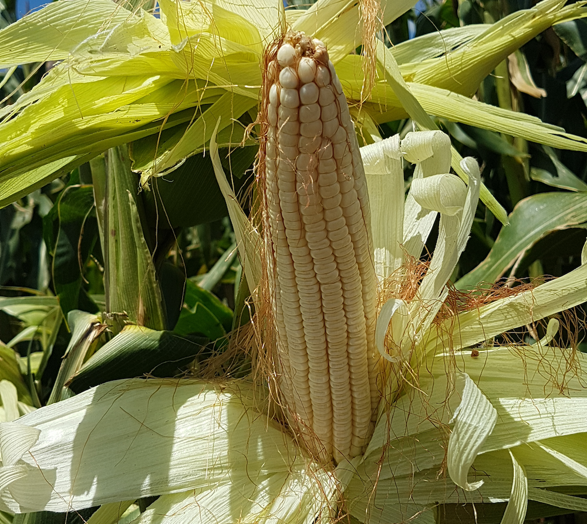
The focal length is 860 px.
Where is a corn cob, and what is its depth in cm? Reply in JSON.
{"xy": [318, 250], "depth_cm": 37.6}
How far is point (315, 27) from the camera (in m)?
0.399
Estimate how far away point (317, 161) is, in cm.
35.6
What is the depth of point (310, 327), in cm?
39.7
